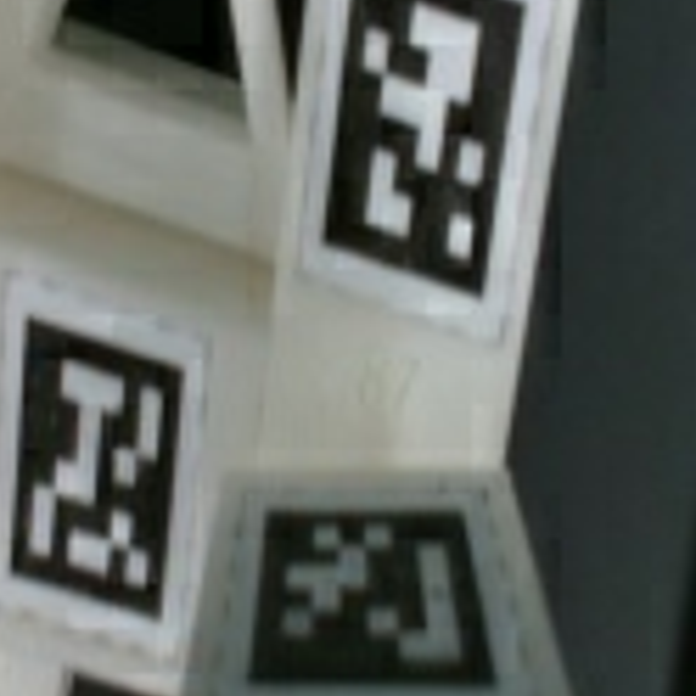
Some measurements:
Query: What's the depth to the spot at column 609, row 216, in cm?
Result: Approx. 20.9 centimetres.
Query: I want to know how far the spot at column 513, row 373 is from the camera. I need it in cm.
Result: Approx. 11.0 centimetres.
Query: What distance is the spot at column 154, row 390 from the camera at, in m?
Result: Approx. 0.110 metres.
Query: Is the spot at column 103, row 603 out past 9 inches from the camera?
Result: Nope.
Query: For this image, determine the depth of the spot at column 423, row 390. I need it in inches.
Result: Approx. 4.3 inches.
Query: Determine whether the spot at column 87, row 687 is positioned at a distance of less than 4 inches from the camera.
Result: Nope.
